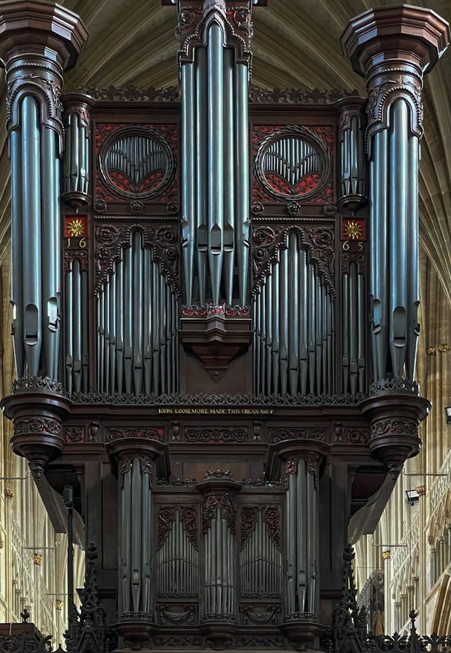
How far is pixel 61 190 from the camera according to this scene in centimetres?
2195

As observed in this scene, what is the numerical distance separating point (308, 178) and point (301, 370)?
2072mm

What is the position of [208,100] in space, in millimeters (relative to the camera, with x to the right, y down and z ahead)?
(-170, -2283, 22161)

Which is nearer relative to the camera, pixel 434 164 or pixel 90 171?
pixel 90 171

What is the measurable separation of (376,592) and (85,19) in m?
12.5

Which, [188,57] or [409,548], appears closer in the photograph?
[188,57]

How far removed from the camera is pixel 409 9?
22.3 m

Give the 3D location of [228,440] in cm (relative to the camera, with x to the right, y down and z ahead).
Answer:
(3, 110, 2123)

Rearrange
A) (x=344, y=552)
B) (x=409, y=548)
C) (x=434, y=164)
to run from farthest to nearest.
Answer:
1. (x=409, y=548)
2. (x=434, y=164)
3. (x=344, y=552)

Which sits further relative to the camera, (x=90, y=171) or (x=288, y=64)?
(x=288, y=64)

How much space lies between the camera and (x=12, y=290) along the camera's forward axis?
21.6 metres

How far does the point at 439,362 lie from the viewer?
43.3 metres

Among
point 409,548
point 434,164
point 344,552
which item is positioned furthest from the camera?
point 409,548

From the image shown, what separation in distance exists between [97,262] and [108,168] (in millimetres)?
1014

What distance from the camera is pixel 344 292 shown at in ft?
71.8

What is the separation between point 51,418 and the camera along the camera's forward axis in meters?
20.9

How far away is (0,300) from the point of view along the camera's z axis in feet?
147

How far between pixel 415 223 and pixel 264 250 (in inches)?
59.9

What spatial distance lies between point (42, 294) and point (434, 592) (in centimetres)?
2134

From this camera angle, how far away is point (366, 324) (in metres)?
21.7

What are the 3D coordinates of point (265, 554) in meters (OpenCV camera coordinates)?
(0.36, 2.09, 20.23)

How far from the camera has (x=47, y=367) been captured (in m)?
21.2

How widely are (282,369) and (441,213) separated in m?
16.7
